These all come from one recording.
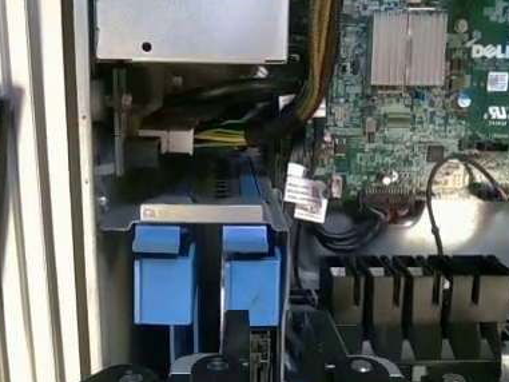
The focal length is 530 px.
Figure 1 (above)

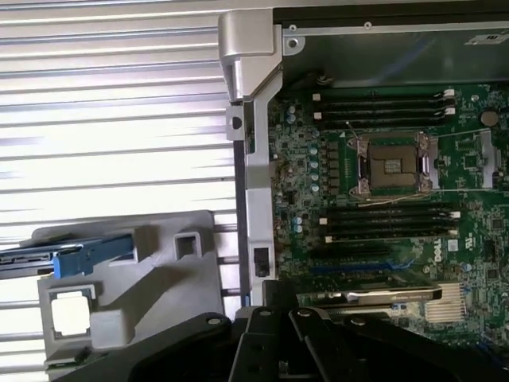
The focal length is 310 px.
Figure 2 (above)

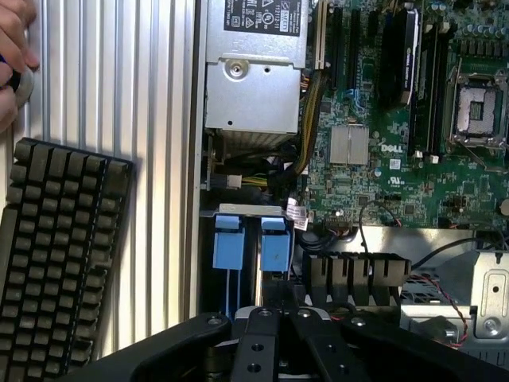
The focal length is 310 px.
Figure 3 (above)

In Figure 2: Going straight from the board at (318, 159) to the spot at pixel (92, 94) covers 28.1 centimeters.
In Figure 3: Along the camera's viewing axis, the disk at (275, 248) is 22.7 centimeters out.
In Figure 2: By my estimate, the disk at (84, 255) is 24.1 centimeters from the camera.
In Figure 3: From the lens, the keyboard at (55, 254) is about 34.1 centimeters away.
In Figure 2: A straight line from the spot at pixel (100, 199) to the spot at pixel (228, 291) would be 19.0 centimeters long.
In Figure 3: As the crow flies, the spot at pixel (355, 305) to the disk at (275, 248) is 12.1 centimeters.
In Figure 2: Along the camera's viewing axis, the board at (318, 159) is 35.9 centimeters out.
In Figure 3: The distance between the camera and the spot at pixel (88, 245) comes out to 35.2 centimeters.
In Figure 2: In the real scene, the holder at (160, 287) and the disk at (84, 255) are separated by 12.2 centimeters, point to point.
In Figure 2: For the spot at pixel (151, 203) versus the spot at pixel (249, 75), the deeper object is the spot at pixel (151, 203).
